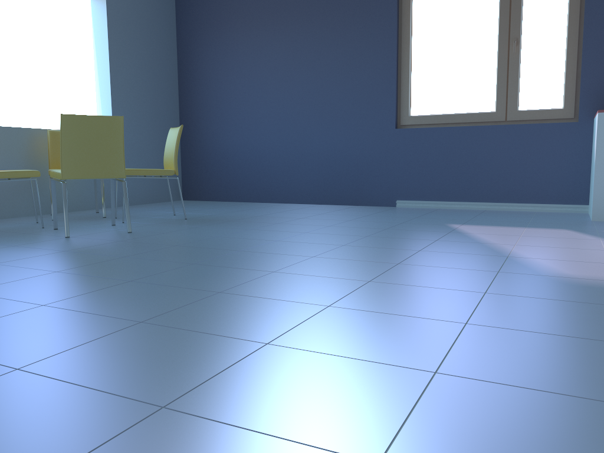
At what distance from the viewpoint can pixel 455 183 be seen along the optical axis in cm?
457

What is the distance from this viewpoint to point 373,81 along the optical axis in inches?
189

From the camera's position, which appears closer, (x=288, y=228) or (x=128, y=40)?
(x=288, y=228)

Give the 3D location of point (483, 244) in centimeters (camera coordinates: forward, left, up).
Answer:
(263, -91, -9)

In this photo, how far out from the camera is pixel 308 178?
5.20 metres

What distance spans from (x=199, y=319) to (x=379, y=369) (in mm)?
556

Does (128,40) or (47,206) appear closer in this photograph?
(47,206)

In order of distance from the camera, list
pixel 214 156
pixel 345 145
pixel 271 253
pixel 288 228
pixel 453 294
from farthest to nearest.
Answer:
pixel 214 156 → pixel 345 145 → pixel 288 228 → pixel 271 253 → pixel 453 294

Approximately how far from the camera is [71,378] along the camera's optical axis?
1029mm

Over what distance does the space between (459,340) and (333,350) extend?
0.31 metres

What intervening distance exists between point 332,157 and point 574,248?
2866 millimetres

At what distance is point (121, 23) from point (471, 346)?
492 centimetres

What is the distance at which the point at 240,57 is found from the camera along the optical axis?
5.40m

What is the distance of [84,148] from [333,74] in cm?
268

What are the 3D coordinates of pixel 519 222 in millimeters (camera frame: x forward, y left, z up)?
(3573, -1489, 30)

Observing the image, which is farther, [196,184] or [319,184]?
[196,184]

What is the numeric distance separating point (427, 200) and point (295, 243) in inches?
91.6

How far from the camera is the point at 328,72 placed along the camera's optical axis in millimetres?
4982

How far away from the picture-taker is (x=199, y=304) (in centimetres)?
156

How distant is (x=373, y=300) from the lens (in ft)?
5.21

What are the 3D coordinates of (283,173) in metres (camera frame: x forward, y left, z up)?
(5.32, 0.19, 0.54)

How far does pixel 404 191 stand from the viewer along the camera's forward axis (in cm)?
478

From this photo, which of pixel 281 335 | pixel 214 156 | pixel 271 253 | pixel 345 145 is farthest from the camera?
pixel 214 156
